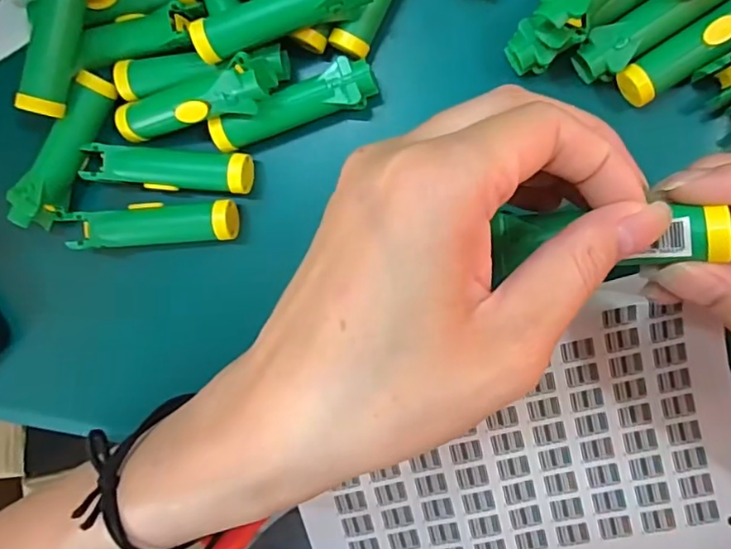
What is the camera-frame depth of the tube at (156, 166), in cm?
27.0
